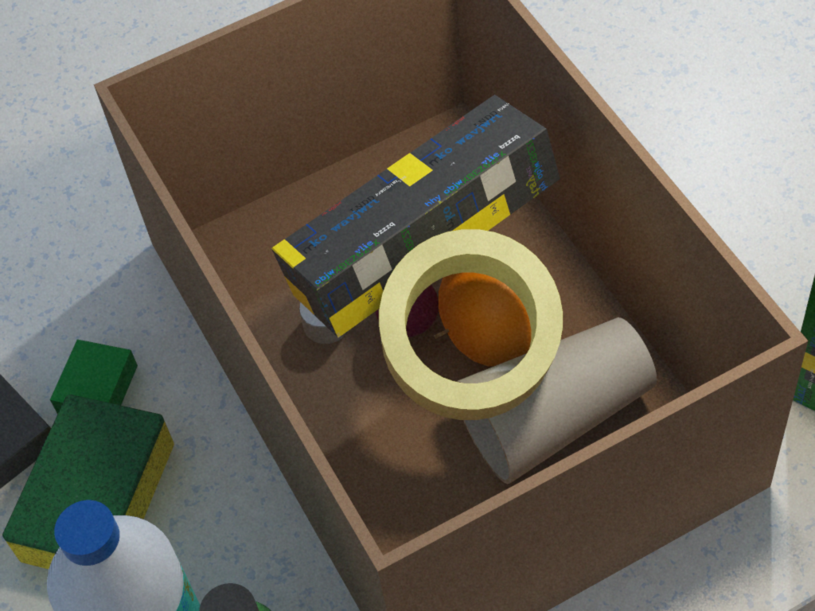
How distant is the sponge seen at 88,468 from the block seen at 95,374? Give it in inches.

3.2 inches

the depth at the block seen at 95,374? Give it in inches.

40.3 inches

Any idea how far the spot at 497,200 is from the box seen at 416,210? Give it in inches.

2.2 inches

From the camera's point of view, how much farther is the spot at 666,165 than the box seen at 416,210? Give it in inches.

7.8 inches

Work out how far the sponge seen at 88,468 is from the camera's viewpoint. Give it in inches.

38.0 inches

